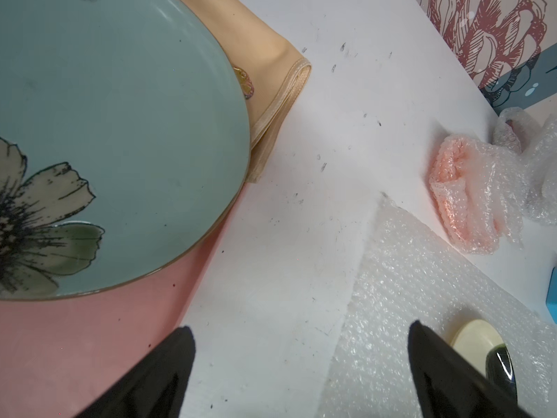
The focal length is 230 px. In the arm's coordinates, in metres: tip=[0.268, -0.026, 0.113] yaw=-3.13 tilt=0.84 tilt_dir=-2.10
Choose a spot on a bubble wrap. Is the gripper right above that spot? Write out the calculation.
Bubble wrap: pixel (479, 185)
Going straight down, the gripper lands at: (236, 302)
Gap right in the image ≈ 0.273 m
Gap up in the image ≈ 0.112 m
Image right, in the arm's axes = (cos(yaw), sin(yaw)) = (cos(-3.13), sin(-3.13)) = (-1.000, -0.012)
Image up, in the arm's axes = (-sin(yaw), cos(yaw)) = (0.012, -1.000)
Move = gap right · image right + gap up · image up = 0.273 · (-1.000, -0.012) + 0.112 · (0.012, -1.000) = (-0.272, -0.115) m
Goal = tip + move = (0.268, -0.026) + (-0.272, -0.115) = (-0.004, -0.141) m
Distance to move = √((-0.272)² + (-0.115)²) = 0.295 m
Lined up (within 0.02 m)? 0.295 ≥ 0.02, so no
